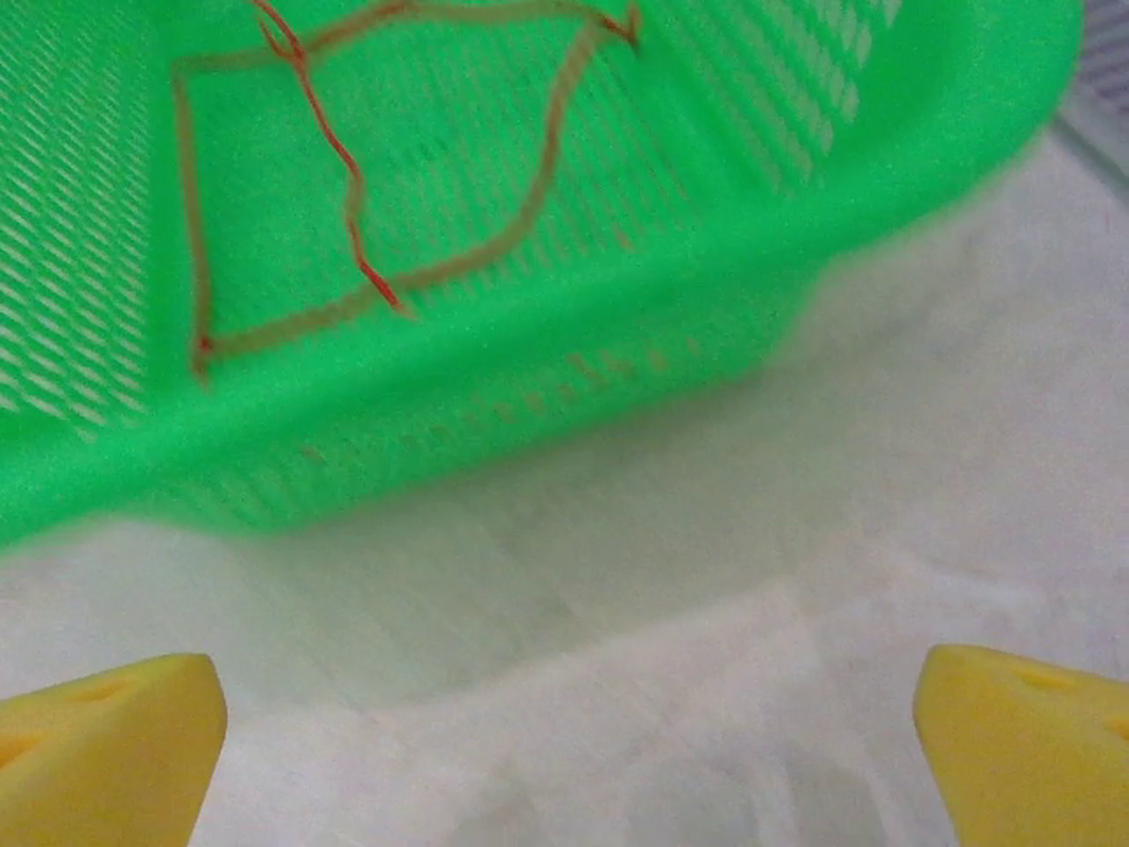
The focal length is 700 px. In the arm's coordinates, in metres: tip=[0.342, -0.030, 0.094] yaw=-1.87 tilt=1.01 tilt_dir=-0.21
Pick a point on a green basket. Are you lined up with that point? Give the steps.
Green basket: at (766, 136)
Where the gripper would land if it went straight down: (618, 754)
Error right in the picture ~ 0.057 m
Error up in the picture ~ 0.167 m
Picture right, in the arm's axes = (cos(yaw), sin(yaw)) = (cos(-1.87), sin(-1.87)) = (-0.295, -0.956)
Picture up, in the arm's axes = (-sin(yaw), cos(yaw)) = (0.956, -0.295)
Move = error right * picture right + error up * picture up = 0.057 * (-0.295, -0.956) + 0.167 * (0.956, -0.295) = (0.143, -0.104) m
Target = tip + move = (0.342, -0.030) + (0.143, -0.104) = (0.485, -0.134) m
Length of the move = sqrt(0.143**2 + (-0.104)**2) = 0.177 m
Lined up (within 0.02 m)? 0.177 >= 0.02, so no
